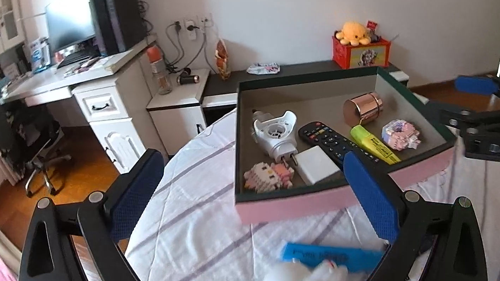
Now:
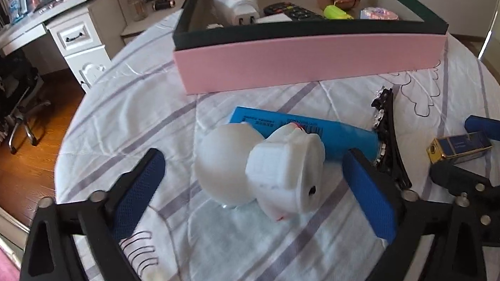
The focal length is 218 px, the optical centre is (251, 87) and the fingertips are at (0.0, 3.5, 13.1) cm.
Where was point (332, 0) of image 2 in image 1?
[357, 115]
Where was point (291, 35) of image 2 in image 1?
[325, 189]
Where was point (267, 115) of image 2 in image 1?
[309, 248]
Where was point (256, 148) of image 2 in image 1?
out of view
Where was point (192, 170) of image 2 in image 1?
out of view
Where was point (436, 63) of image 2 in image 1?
[445, 166]
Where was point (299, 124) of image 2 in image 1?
[332, 257]
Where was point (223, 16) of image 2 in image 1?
[266, 150]
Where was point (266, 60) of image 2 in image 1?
[305, 205]
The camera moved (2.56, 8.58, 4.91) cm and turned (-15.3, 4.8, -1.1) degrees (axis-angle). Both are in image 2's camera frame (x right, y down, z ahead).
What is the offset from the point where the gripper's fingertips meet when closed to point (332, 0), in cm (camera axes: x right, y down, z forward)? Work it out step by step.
Match in image 1: (357, 115)
Lens distortion: too large to triangulate
Depth ≈ 26.3 cm
Right of the camera ≈ 10.8 cm
Down from the camera ≈ -11.7 cm
From the fingertips = (right, down, depth) − fingertips = (10.8, -11.7, 26.3) − (0.0, 3.5, 13.1) = (10.8, -15.2, 13.2) cm
Between the fingers? no
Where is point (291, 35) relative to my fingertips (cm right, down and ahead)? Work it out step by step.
Match in image 1: (325, 189)
Lens distortion: too large to triangulate
Depth ≈ 15.8 cm
Right of the camera = (x − centre x) × depth ÷ focal length = (291 − 251) × 15.8 ÷ 218 = 2.9 cm
Down from the camera = (y − centre y) × depth ÷ focal length = (35 − 87) × 15.8 ÷ 218 = -3.8 cm
From the fingertips = (right, down, depth) − fingertips = (2.9, -3.8, 15.8) − (0.0, 3.5, 13.1) = (2.9, -7.3, 2.7) cm
Between the fingers? no
